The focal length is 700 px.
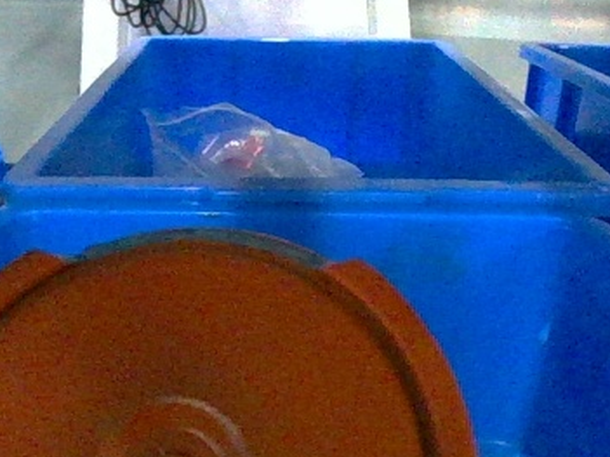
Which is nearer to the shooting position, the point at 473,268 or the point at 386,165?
the point at 473,268

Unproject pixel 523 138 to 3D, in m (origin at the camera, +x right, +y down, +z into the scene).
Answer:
(0.162, -0.066, 0.533)

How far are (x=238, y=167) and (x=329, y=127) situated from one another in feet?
0.819

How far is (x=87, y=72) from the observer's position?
113.7cm

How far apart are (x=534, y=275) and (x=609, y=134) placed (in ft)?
0.993

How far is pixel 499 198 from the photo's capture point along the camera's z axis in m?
0.390

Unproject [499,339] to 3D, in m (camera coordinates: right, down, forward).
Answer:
(0.115, 0.066, 0.410)

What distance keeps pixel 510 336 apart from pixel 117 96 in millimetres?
404

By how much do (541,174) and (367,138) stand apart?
1.228 ft

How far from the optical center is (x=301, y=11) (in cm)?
103.8

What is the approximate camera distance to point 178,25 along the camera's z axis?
1.002 meters

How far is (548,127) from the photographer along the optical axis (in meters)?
0.519

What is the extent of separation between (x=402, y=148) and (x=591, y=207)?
0.461 meters

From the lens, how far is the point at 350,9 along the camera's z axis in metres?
1.043

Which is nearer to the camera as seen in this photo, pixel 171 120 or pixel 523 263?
pixel 523 263

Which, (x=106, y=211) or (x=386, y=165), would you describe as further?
(x=386, y=165)

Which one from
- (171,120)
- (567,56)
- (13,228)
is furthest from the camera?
(567,56)

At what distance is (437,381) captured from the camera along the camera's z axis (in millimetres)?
77

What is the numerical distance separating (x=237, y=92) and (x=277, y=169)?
0.779 ft

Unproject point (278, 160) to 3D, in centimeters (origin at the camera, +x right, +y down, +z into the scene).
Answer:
(-2.3, -5.8, 62.3)

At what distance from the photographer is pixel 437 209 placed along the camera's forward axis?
386mm

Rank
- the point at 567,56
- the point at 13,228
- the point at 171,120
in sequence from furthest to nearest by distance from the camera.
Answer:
1. the point at 567,56
2. the point at 171,120
3. the point at 13,228

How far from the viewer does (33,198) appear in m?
0.380
